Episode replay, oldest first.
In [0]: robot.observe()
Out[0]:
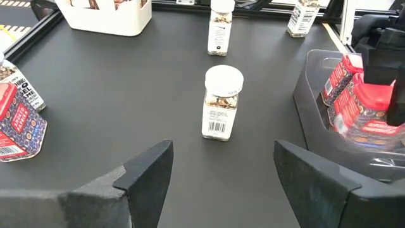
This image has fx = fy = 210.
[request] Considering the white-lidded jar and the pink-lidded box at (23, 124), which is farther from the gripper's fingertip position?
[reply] The pink-lidded box
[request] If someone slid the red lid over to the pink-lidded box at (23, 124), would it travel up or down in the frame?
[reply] Down
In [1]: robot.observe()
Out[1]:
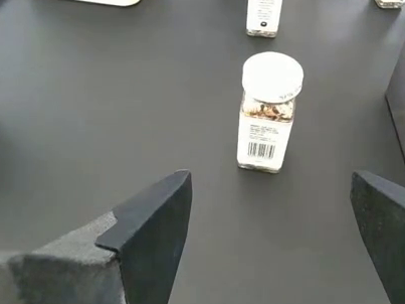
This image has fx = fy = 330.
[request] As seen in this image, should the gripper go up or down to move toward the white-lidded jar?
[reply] Up
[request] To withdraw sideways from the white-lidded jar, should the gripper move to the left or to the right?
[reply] Left
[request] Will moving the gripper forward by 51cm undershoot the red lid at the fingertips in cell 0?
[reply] Nope
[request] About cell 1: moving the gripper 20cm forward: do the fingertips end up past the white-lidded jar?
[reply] Yep
